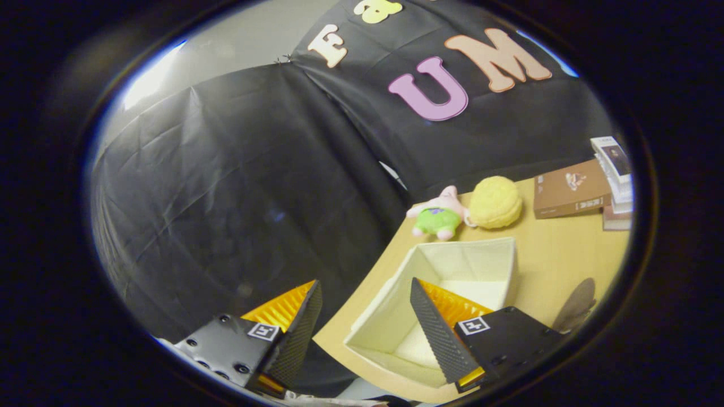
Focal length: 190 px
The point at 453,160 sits 826 millimetres from the camera.
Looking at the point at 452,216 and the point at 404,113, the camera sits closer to the point at 452,216.
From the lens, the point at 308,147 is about 735 millimetres away.
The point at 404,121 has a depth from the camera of 826 millimetres.
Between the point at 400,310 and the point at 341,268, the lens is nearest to the point at 400,310.
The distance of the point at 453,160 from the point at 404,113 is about 367 millimetres.
